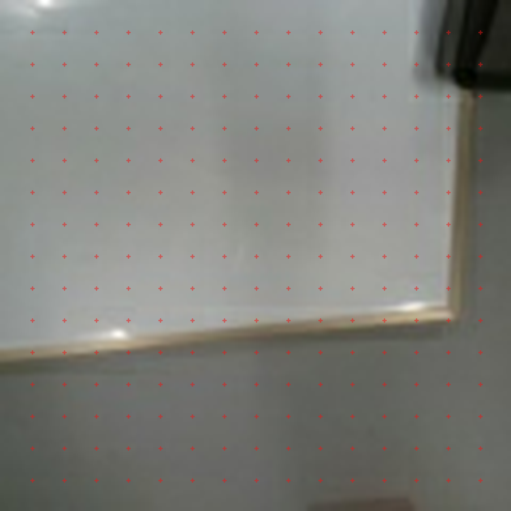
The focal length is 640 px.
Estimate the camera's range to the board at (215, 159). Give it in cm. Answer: 26.3
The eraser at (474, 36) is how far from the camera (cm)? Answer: 21.5
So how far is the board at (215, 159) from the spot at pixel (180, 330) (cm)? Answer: 8.3
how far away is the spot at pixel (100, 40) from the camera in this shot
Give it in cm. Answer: 24.3
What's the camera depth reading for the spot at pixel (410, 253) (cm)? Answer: 28.4
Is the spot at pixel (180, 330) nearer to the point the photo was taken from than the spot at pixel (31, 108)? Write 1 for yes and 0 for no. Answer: 0
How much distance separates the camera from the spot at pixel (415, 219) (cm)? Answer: 27.7
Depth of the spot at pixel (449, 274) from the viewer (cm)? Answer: 29.2
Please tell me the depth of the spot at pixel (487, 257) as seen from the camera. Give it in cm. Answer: 29.8
